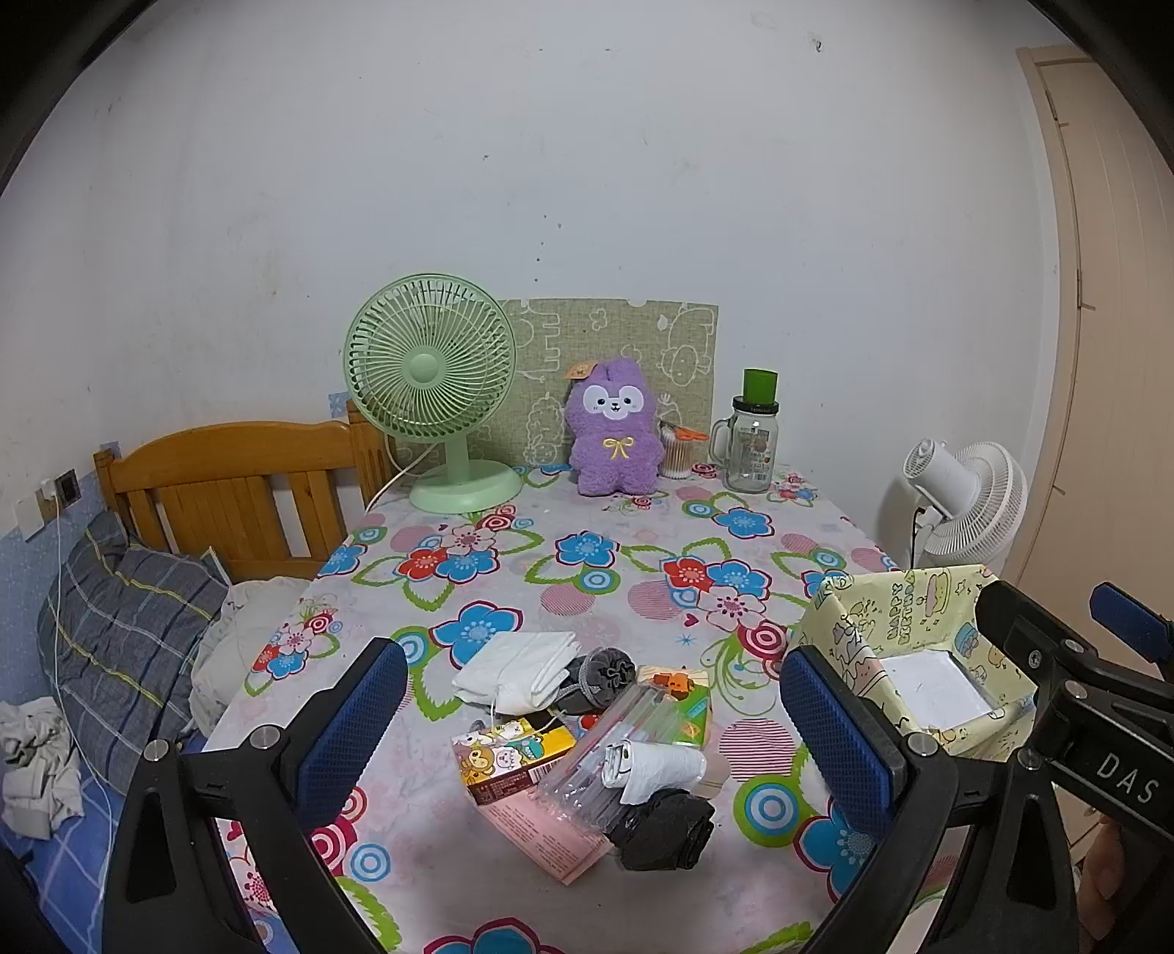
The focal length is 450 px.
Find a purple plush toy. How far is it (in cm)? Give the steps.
Location: (617, 452)
Endpoints: (574, 432), (655, 423)
Size in the image = sqrt((655 - 574)^2 + (432 - 423)^2) = 81 px
Real size ≈ 12.1 cm
Depth = focal length * real size / size in the image = 450 * 12.1 / 81 = 67.2 cm
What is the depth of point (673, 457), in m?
0.705
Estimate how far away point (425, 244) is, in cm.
60.2
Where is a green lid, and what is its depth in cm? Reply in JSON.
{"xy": [760, 382], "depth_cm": 60.5}
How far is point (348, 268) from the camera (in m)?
0.600
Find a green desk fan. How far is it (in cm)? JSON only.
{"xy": [430, 356], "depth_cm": 46.9}
